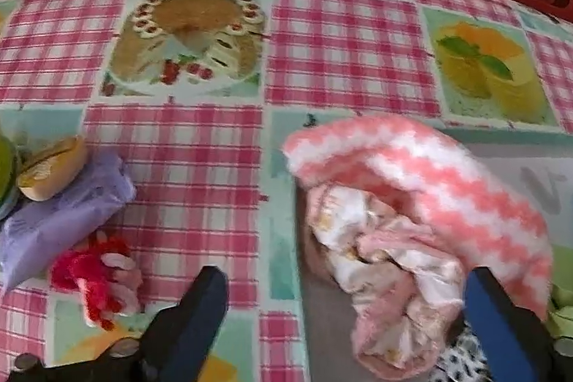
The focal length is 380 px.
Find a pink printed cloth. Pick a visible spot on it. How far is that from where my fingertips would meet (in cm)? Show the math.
Where the fingertips would meet: pixel (342, 272), depth ~ 13.1 cm
Pink printed cloth: pixel (404, 212), depth ~ 18.2 cm
Forward = object depth - fingertip depth = 18.2 - 13.1 = 5.1 cm
Right of the fingertips ~ 3.0 cm
Down from the fingertips ~ -1.6 cm
Distance = sqrt(forward**2 + right**2 + down**2) = sqrt(5.1**2 + 3.0**2 + (-1.6)**2) = 6.1 cm
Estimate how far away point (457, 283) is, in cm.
15.4
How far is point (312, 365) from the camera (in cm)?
17.2
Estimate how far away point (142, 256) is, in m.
0.180
